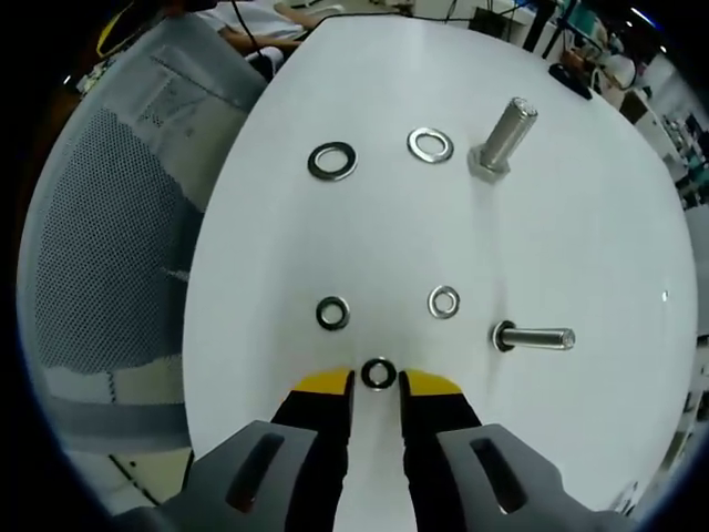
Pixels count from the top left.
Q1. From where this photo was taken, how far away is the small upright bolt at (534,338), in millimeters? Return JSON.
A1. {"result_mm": 84}

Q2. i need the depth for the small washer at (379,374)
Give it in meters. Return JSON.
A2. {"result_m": 0.119}

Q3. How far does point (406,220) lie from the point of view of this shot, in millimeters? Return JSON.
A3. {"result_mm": 138}

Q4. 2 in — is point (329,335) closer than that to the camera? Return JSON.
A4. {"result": false}

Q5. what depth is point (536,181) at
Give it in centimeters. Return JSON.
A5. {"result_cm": 14.2}

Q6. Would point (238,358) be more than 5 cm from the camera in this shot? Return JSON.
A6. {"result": true}

